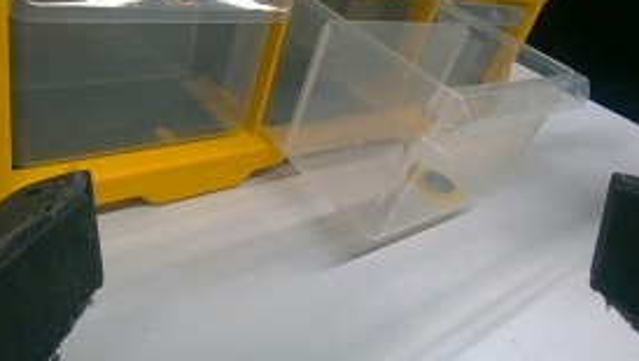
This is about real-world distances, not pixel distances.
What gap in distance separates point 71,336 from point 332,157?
0.423 feet

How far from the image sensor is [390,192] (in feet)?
0.71

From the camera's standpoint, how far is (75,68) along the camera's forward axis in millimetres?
187

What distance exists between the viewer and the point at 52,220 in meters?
0.07

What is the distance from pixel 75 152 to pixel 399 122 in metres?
0.14

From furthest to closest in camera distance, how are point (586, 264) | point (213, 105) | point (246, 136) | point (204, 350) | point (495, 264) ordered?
point (586, 264) > point (495, 264) > point (246, 136) > point (213, 105) > point (204, 350)

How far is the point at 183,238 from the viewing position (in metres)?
0.23

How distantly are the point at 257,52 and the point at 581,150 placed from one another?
34.5 centimetres

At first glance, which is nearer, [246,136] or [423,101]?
[423,101]

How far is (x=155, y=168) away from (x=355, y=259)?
106 millimetres

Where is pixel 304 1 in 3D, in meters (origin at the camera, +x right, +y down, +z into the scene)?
(-0.007, -0.081, 0.224)

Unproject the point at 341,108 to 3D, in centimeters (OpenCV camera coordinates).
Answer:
(1.0, -3.2, 22.4)

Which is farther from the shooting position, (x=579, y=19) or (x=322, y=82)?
(x=579, y=19)

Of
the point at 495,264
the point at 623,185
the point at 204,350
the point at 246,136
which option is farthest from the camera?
the point at 495,264

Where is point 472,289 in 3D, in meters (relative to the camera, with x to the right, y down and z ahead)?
(0.077, 0.055, 0.262)

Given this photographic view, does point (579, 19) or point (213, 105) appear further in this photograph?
point (579, 19)

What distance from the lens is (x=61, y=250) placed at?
0.232ft

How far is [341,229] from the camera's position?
0.27m

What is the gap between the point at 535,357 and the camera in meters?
0.24

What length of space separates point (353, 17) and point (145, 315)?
18.3 cm

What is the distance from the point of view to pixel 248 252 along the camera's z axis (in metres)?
0.24

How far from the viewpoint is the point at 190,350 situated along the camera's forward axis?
188mm
